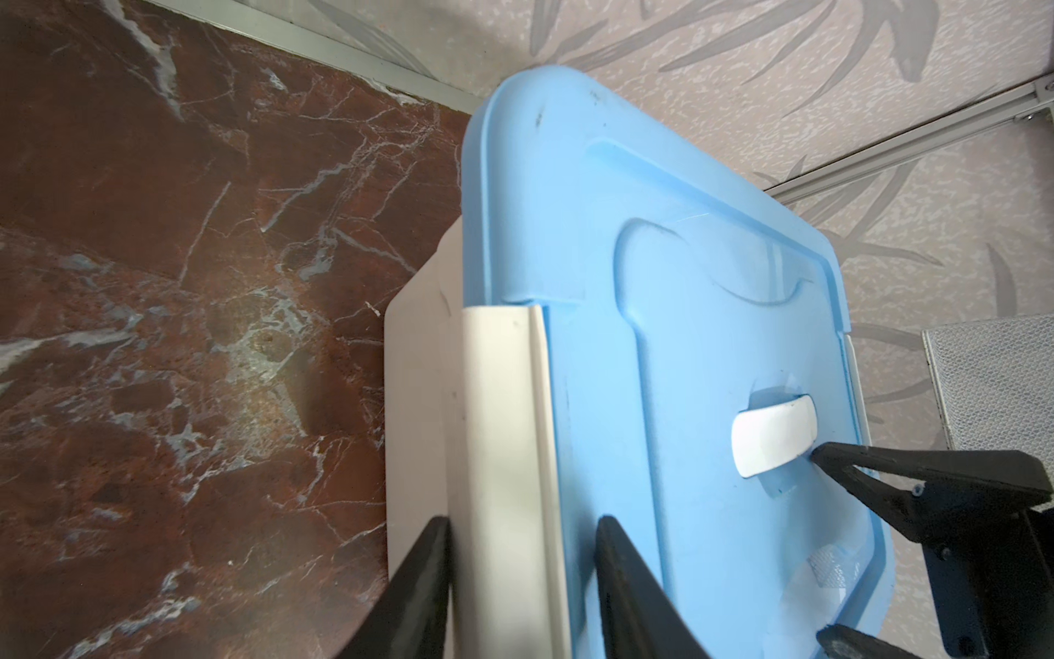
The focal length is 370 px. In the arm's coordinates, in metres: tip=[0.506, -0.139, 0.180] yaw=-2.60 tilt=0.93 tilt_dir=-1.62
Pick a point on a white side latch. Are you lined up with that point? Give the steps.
White side latch: pixel (501, 434)
Spot straight below the gripper: (521, 542)
Gap right in the image ≈ -0.015 m
Gap up in the image ≈ 0.024 m
Image right, in the arm's axes = (cos(yaw), sin(yaw)) = (cos(-2.60), sin(-2.60)) = (-0.857, -0.516)
Image up, in the arm's axes = (-sin(yaw), cos(yaw)) = (0.516, -0.857)
Move = gap right * image right + gap up * image up = -0.015 * (-0.857, -0.516) + 0.024 * (0.516, -0.857) = (0.025, -0.013) m
Target = tip + move = (0.506, -0.139) + (0.025, -0.013) = (0.531, -0.152) m
Distance to move = sqrt(0.025^2 + (-0.013)^2) = 0.028 m
Lined up (within 0.02 m)? 0.028 >= 0.02, so no
